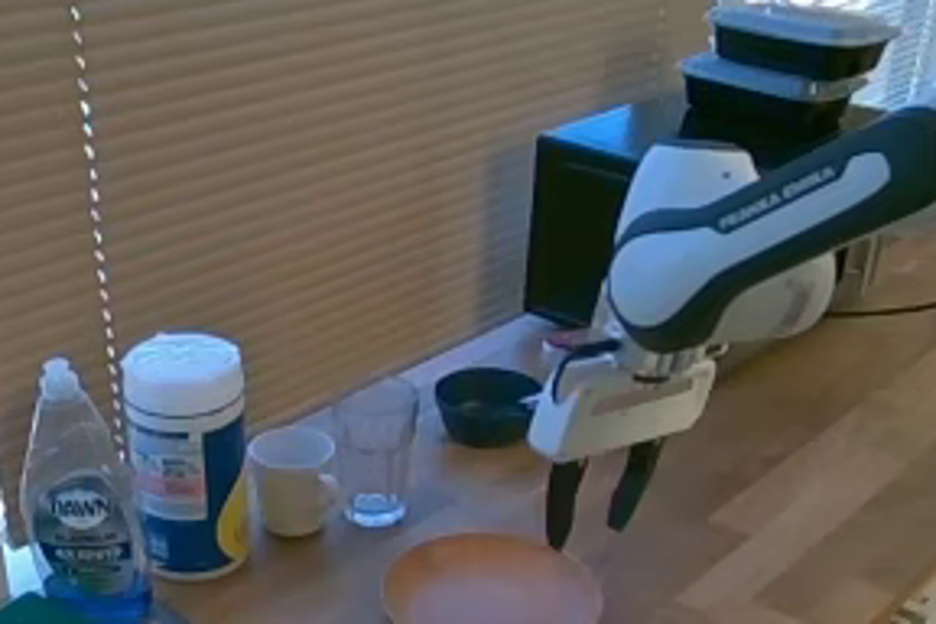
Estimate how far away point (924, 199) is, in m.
0.765
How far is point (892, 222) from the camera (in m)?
0.785
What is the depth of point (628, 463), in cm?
115.2
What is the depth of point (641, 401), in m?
1.082
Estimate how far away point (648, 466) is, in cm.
114.7
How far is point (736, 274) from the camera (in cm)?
84.8
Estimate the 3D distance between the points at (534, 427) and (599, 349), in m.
0.079
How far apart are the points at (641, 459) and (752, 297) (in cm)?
26.1
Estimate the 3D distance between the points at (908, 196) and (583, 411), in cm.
31.7
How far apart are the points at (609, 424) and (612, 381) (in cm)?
4.1
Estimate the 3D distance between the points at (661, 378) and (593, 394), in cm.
7.2
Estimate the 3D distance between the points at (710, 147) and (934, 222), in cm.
22.1
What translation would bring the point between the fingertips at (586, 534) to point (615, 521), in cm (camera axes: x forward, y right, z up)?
2.1, 3.1, 1.1
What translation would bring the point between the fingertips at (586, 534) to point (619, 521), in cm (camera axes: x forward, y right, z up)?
1.8, 3.3, 1.1
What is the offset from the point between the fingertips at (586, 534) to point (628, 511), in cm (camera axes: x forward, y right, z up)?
0.8, 3.9, 2.0
